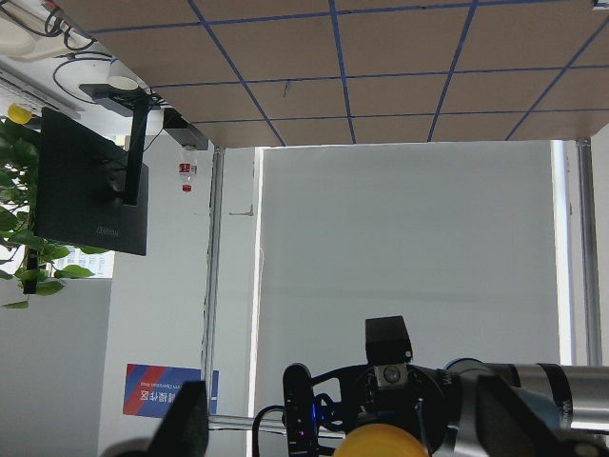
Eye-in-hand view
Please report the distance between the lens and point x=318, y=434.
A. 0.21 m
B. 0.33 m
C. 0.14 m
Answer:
B
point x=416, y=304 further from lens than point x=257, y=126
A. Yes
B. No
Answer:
A
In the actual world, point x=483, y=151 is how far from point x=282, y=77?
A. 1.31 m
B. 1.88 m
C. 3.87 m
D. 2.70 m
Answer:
B
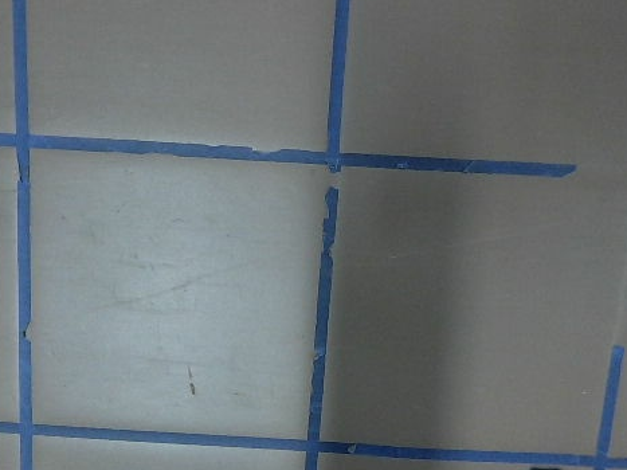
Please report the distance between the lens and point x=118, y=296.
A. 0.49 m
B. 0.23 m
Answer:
A
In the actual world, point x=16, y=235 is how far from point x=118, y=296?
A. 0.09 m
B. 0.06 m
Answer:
A
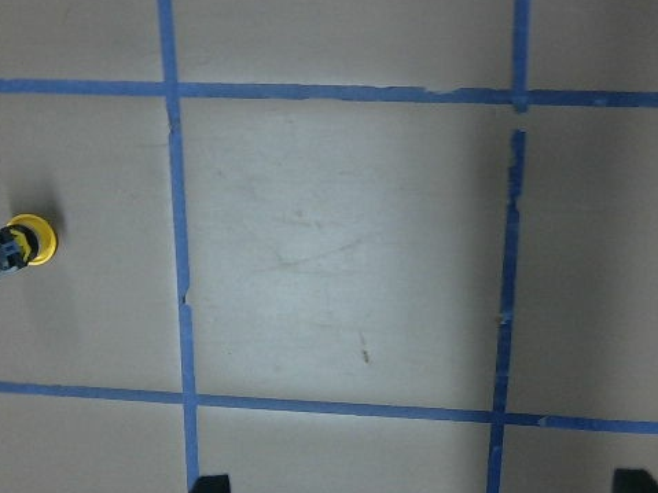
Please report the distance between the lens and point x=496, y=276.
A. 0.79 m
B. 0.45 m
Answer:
B
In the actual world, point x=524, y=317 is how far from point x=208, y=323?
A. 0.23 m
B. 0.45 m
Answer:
A
